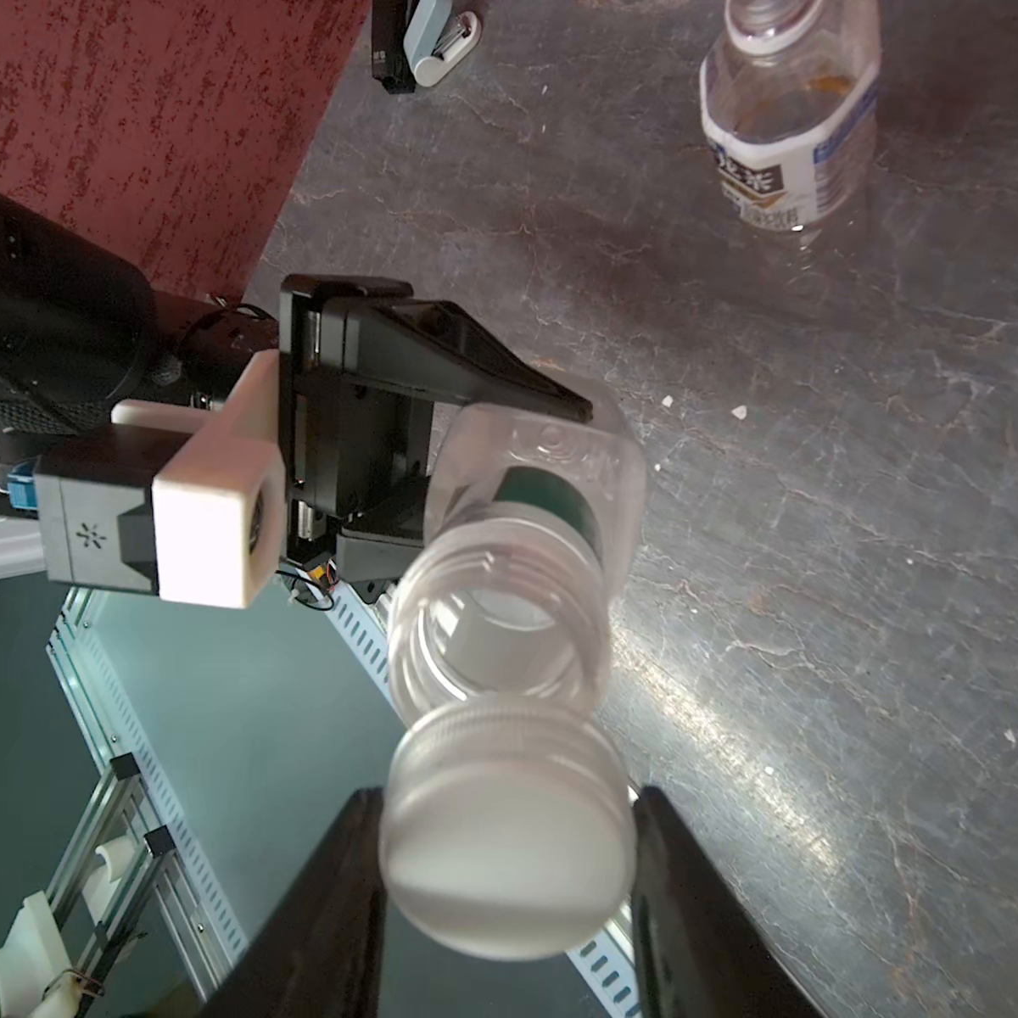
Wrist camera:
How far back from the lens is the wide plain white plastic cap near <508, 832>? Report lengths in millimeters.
81 millimeters.
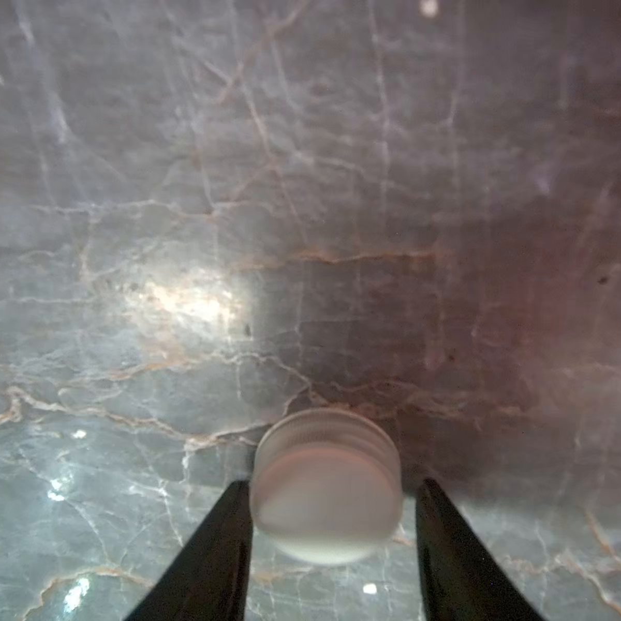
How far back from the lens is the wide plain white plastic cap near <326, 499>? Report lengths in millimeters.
84 millimeters.
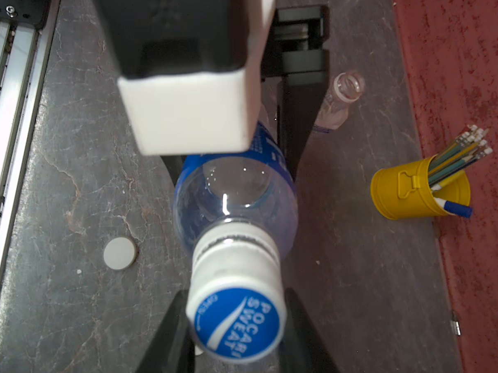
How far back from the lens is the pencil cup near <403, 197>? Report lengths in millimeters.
454 millimeters.
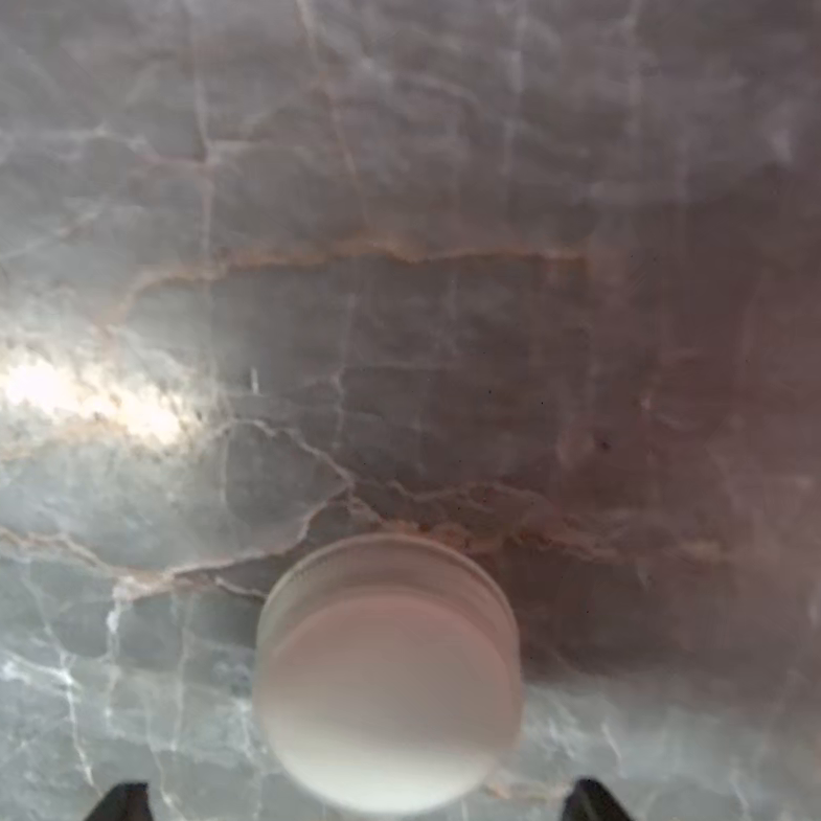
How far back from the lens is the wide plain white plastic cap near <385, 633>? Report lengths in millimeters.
98 millimeters.
